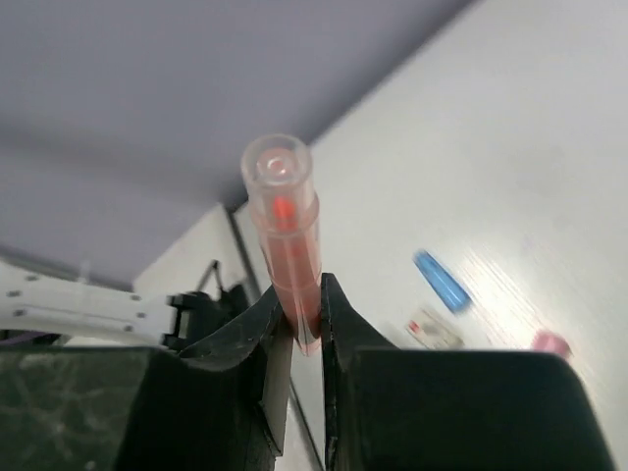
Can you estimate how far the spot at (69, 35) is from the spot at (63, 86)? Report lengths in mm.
Approximately 69 mm.
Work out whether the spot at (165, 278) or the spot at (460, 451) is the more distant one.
Farther: the spot at (165, 278)
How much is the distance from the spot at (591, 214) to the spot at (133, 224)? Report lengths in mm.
I get 710 mm.
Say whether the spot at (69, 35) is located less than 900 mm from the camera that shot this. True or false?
true
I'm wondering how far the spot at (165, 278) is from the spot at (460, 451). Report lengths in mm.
Looks like 809 mm.
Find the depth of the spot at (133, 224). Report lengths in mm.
Depth: 715 mm.
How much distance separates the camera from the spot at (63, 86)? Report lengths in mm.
518 mm or so.
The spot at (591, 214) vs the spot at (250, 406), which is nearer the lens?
I'd say the spot at (250, 406).
